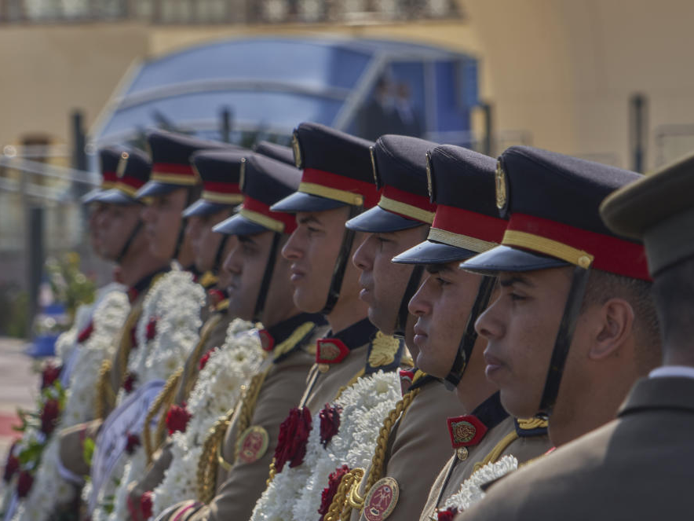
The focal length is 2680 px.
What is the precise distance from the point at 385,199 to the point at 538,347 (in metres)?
2.17

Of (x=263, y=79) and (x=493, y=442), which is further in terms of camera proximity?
(x=263, y=79)

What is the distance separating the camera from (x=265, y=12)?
58338 millimetres

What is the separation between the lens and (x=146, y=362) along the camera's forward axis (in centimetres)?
1013

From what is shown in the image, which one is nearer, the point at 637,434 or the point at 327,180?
the point at 637,434

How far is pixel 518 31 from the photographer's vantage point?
164 feet

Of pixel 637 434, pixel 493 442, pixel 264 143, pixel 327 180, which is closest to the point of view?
pixel 637 434

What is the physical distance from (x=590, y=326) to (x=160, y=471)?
15.8 feet

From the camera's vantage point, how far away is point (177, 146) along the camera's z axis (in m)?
10.9

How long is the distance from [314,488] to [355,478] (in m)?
0.30

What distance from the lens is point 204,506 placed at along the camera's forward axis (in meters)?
7.23

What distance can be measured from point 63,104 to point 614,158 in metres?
22.3

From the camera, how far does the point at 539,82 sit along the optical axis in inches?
1990

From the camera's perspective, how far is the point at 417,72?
108 ft

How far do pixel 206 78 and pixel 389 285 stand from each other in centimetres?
2917

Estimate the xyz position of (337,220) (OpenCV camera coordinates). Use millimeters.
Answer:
(-26, -104, 6975)

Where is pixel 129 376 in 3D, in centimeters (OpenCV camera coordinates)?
(-84, 44, 1033)

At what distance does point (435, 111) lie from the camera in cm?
3243

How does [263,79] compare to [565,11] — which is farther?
[565,11]

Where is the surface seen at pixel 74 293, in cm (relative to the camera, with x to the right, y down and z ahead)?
(-156, 19, 1541)

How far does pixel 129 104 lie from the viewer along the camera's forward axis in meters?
34.4

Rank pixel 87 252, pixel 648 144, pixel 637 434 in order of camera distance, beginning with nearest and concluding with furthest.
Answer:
1. pixel 637 434
2. pixel 87 252
3. pixel 648 144

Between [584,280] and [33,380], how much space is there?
2041 centimetres
